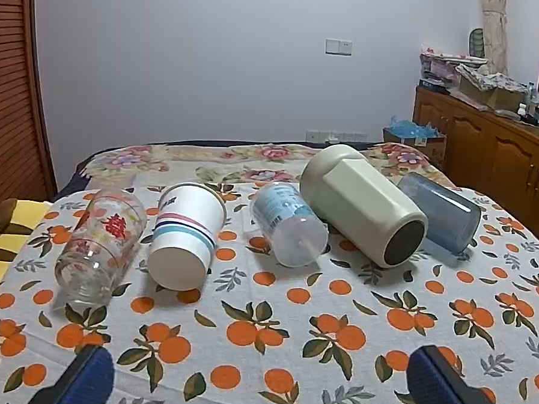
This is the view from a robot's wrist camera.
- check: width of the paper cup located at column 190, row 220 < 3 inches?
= Yep.
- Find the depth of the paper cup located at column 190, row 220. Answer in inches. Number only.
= 12.4
